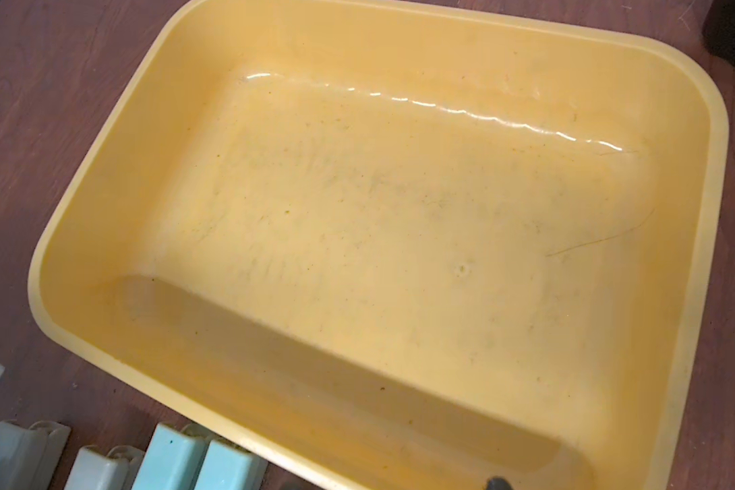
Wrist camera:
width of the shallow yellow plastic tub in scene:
14.1 in
